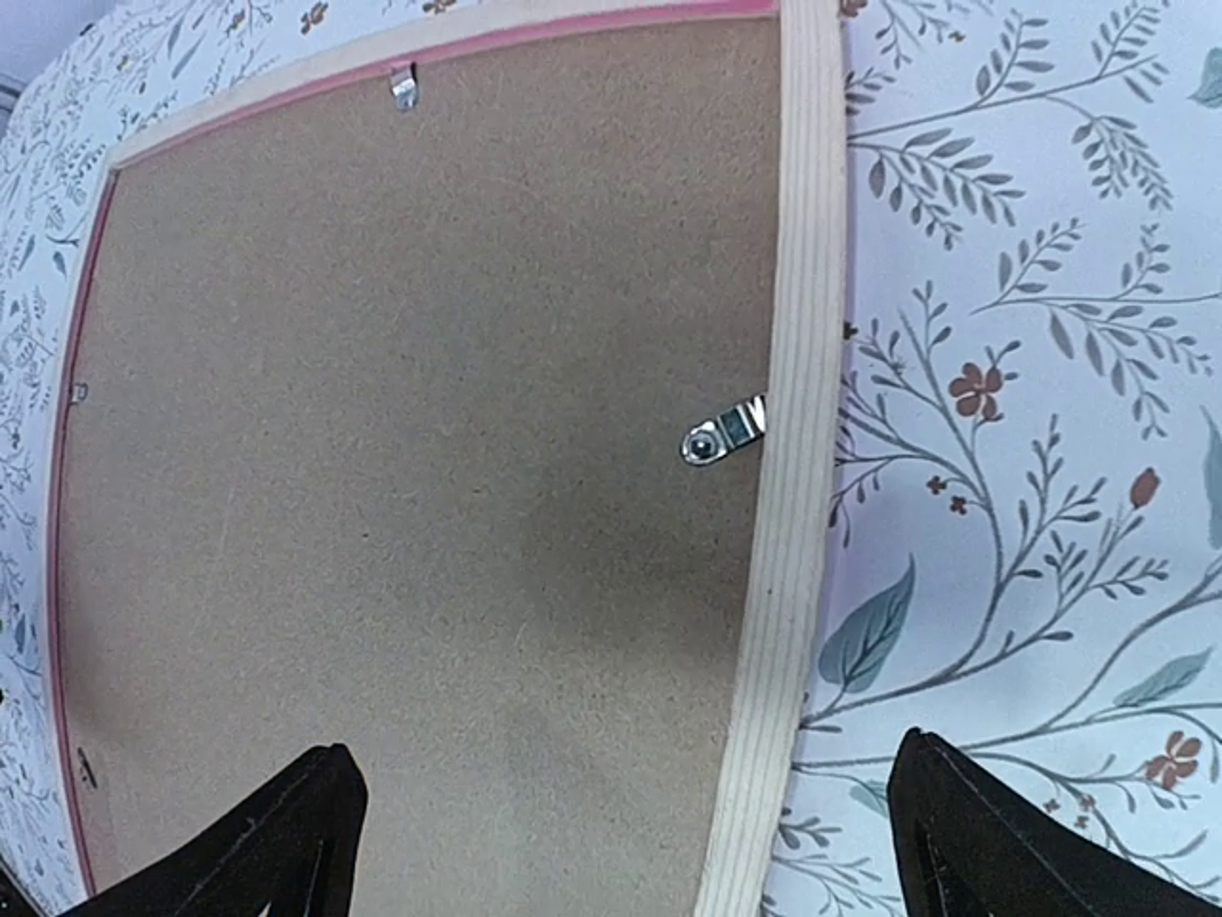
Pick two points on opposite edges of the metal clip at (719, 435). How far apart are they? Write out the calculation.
Actual span ≈ 2.0 cm
Edges: (682, 456), (764, 412)
Span in the image = √((764 − 682)² + (456 − 412)²) = 93 px
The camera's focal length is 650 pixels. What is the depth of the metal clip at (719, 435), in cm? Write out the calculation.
Depth = focal length × actual span / span in the image = 650 × 2.0 / 93 = 14.0 cm
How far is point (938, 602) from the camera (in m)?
0.129
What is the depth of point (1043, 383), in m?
0.124
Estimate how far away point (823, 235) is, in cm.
12.4
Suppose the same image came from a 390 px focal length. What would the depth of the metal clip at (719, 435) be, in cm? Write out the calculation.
Depth = focal length × actual span / span in the image = 390 × 2.0 / 93 = 8.4 cm
